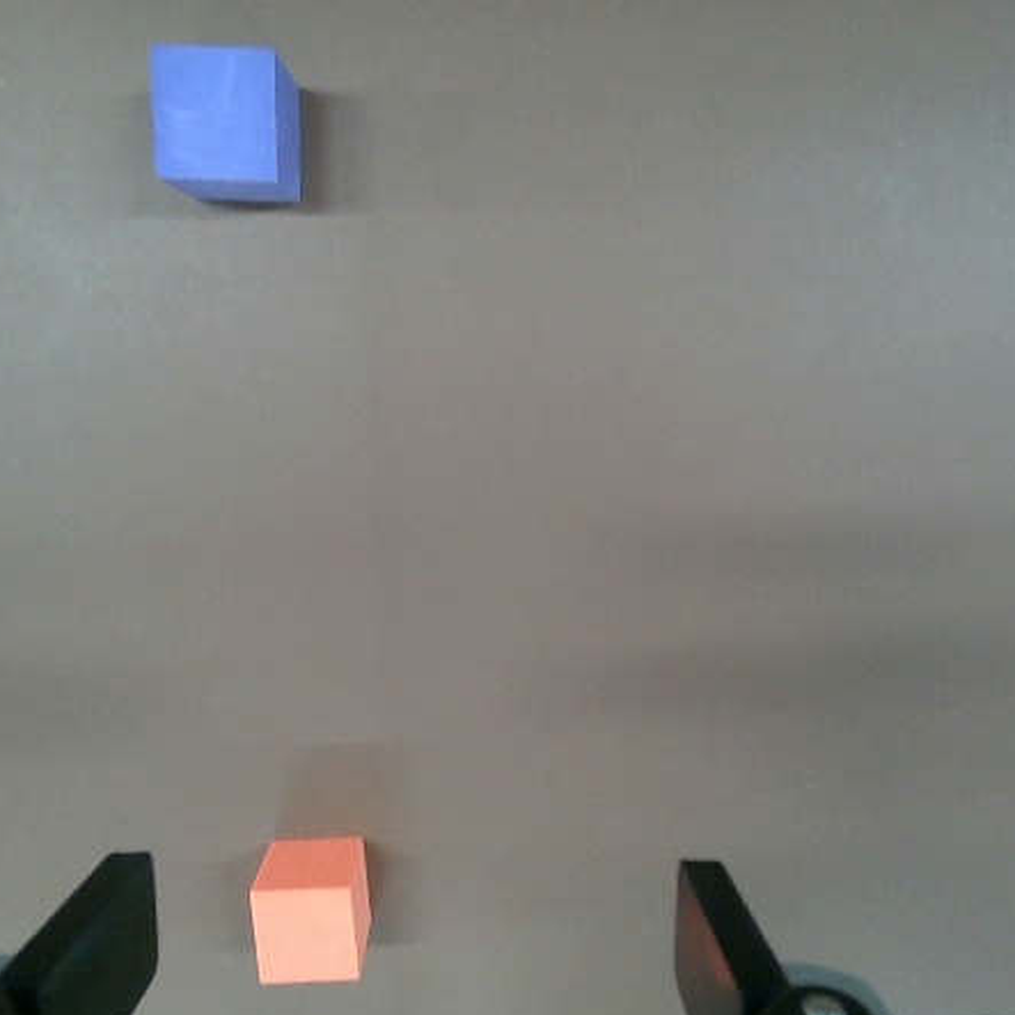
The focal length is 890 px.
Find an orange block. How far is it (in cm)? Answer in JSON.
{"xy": [310, 887], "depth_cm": 51.8}
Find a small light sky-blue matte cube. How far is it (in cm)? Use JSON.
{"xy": [225, 101], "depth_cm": 41.9}
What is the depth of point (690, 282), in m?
0.50
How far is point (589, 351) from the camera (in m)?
0.50
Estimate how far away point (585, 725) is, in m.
0.55
